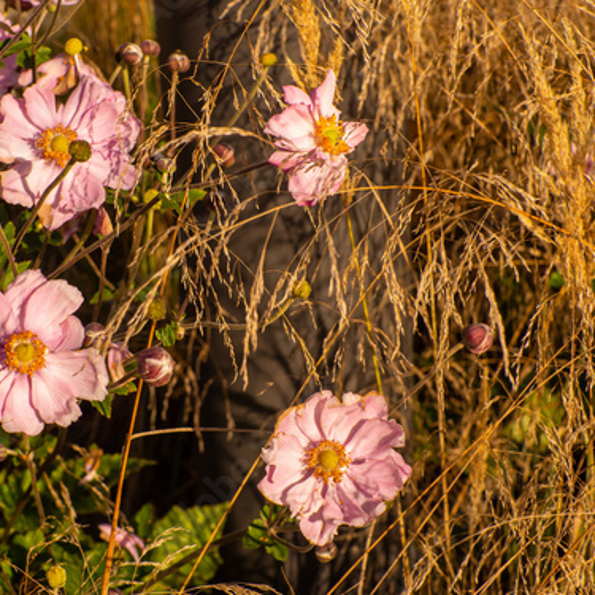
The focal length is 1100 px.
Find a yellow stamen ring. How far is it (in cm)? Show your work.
Location: (327, 460)
Endpoints: (307, 452), (346, 468)
Size in pixels = √((346 − 307)² + (468 − 452)²) = 42 px
True size ≈ 1.8 cm
Depth = focal length × true size / size in pixels = 1100 × 1.8 / 42 = 47.1 cm
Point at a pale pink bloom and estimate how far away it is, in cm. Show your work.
Location: (21, 356)
Endpoints: (15, 430), (30, 270)
Size in pixels = √((30 − 15)² + (430 − 270)²) = 161 px
True size ≈ 6.3 cm
Depth = focal length × true size / size in pixels = 1100 × 6.3 / 161 = 43.0 cm
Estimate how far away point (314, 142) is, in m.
0.476
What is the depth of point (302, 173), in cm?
46.5
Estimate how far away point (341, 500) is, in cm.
46.3
